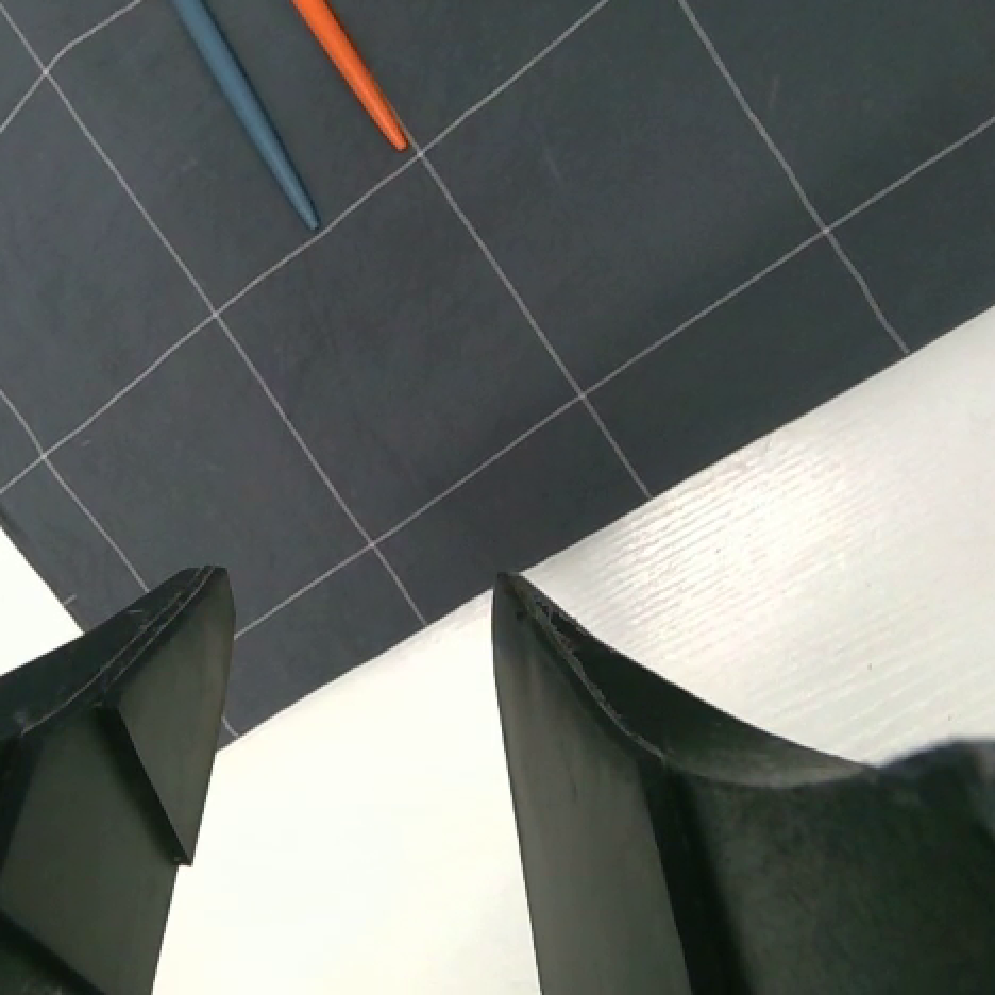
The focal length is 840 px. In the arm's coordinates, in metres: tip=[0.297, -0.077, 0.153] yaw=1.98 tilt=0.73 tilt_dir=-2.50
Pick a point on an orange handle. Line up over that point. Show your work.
Orange handle: at (324, 28)
Going straight down, the gripper lands at: (456, 467)
Error right in the image: about -0.045 m
Error up in the image: about 0.140 m
Image right, in the arm's axes = (cos(yaw), sin(yaw)) = (cos(1.98), sin(1.98)) = (-0.398, 0.917)
Image up, in the arm's axes = (-sin(yaw), cos(yaw)) = (-0.917, -0.398)
Move = error right * image right + error up * image up = -0.045 * (-0.398, 0.917) + 0.140 * (-0.917, -0.398) = (-0.110, -0.097) m
New position = tip + move = (0.297, -0.077) + (-0.110, -0.097) = (0.187, -0.174) m
Distance to move = sqrt((-0.110)^2 + (-0.097)^2) = 0.147 m
Lined up to begin with (within 0.02 m)? 0.147 >= 0.02, so no
